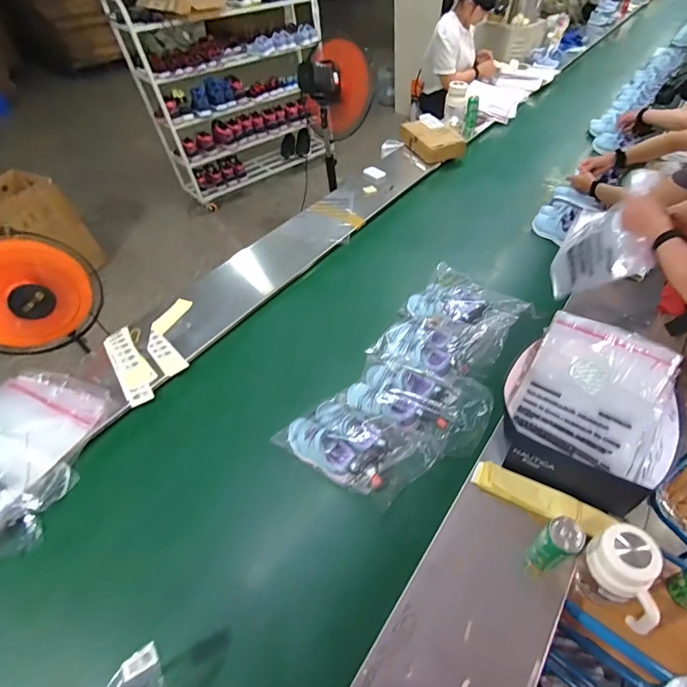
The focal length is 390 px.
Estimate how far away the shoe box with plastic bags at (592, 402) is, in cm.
85.8
